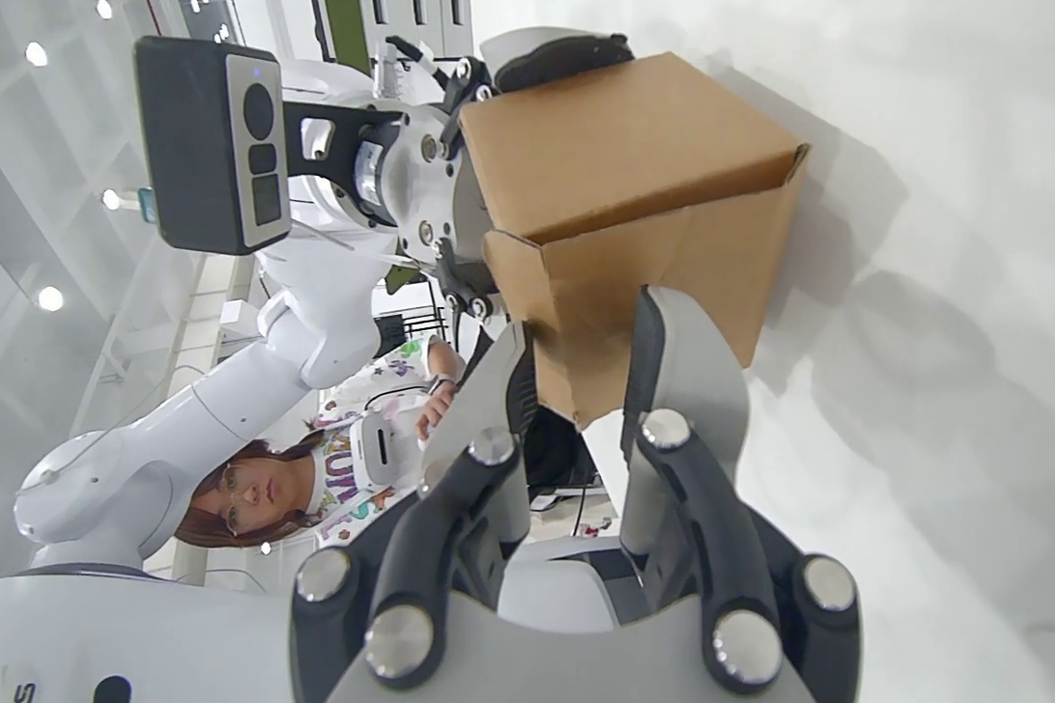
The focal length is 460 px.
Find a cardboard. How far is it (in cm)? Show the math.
Location: (621, 179)
Opposite edges: (495, 277), (801, 175)
Apparent span = sqrt((801 - 495)^2 + (277 - 175)^2) = 323 px
True span ≈ 8.5 cm
Distance from the camera = focal length * true span / apparent span = 460 * 8.5 / 323 = 12.1 cm
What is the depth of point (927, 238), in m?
0.11
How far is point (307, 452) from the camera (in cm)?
93.5
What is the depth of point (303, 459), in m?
0.92
